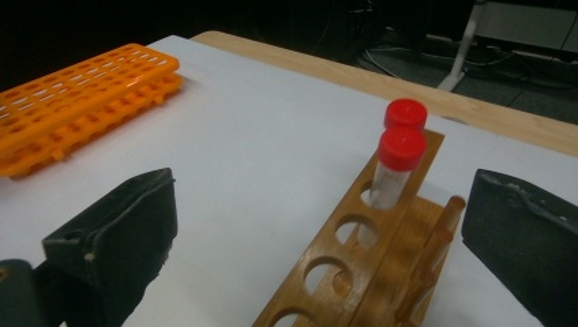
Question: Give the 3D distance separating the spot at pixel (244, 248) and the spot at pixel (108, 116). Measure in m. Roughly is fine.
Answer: 0.26 m.

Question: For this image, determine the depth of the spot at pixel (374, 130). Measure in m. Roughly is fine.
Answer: 0.35 m.

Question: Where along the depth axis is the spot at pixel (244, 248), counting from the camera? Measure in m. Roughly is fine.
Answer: 0.25 m.

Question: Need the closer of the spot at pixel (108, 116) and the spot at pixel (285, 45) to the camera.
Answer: The spot at pixel (108, 116).

